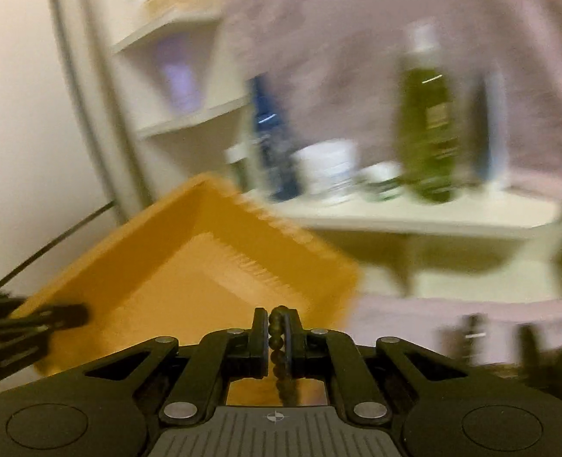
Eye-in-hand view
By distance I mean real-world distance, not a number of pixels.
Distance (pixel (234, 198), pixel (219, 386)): 0.29m.
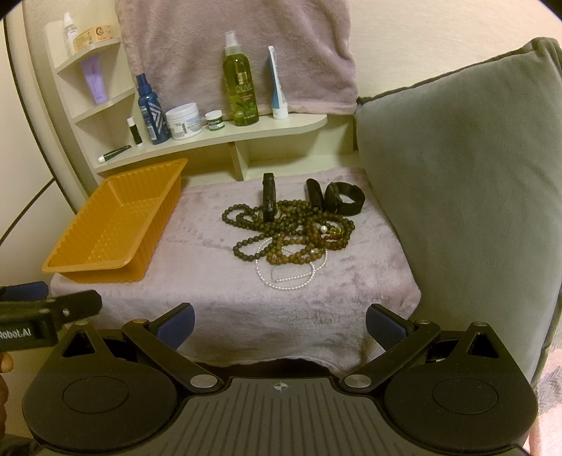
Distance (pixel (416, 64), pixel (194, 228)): 0.54m.
